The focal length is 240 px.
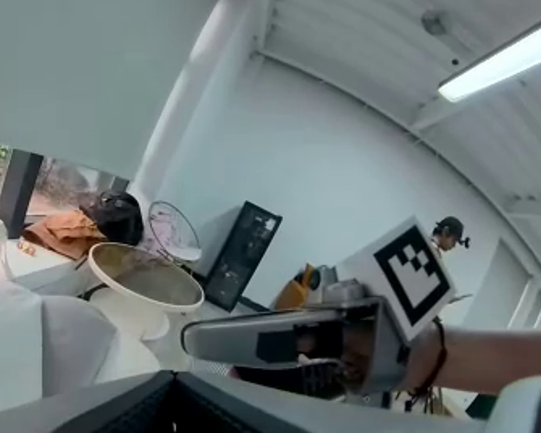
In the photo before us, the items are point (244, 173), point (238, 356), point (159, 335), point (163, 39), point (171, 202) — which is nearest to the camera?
point (238, 356)

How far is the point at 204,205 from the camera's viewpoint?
2691 millimetres

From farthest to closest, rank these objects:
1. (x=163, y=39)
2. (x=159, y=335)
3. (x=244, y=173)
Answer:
(x=244, y=173), (x=163, y=39), (x=159, y=335)

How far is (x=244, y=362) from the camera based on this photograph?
0.478ft

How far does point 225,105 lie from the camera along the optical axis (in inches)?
102.45

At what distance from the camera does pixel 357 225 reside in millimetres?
2982

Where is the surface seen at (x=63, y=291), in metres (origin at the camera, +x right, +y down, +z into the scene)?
(-0.934, 0.340, 0.817)

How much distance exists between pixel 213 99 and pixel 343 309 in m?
2.202

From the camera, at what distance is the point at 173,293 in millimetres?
1272

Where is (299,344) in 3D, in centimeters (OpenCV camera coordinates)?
(2.3, 8.2, 15.4)

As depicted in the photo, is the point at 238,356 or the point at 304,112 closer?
the point at 238,356

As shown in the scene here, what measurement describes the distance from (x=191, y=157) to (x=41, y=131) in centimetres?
151.7

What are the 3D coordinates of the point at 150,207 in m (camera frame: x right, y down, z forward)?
(-0.795, -0.078, 1.534)

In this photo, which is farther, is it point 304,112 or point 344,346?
point 304,112

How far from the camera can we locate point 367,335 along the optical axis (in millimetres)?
159

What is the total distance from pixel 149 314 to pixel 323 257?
2.208 meters

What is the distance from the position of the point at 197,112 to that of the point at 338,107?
6.097 feet

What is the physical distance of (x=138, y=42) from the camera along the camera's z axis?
3.219 feet

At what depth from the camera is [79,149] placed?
2.875 feet

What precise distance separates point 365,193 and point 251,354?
3.081 meters

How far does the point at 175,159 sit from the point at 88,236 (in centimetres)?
91.3

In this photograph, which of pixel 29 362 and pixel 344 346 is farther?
pixel 29 362

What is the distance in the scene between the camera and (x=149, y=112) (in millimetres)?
1401
